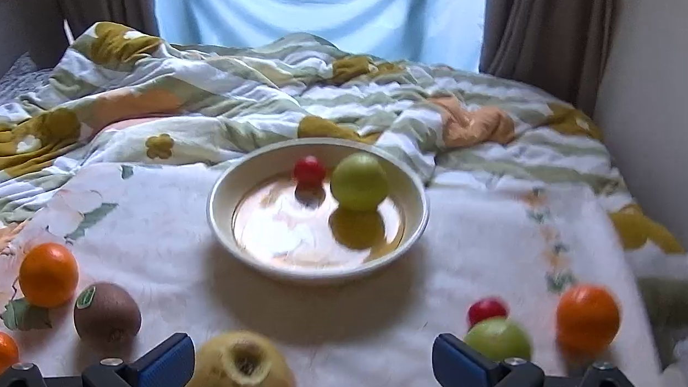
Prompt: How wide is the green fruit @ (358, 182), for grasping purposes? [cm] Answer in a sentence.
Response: In reality, the green fruit @ (358, 182) is 5.2 cm wide.

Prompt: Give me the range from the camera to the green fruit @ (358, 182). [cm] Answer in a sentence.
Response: The green fruit @ (358, 182) has a depth from the camera of 35.6 cm.

